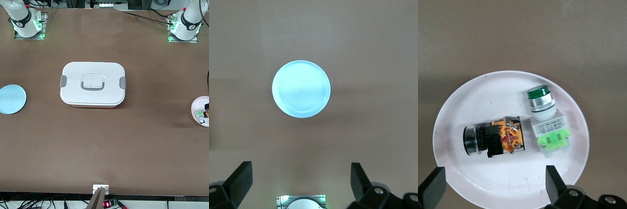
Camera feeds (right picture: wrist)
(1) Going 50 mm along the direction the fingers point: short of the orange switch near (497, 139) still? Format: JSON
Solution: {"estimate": false}
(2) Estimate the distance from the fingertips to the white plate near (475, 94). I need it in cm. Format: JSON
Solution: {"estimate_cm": 8.8}
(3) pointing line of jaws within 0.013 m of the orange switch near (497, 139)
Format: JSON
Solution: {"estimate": false}
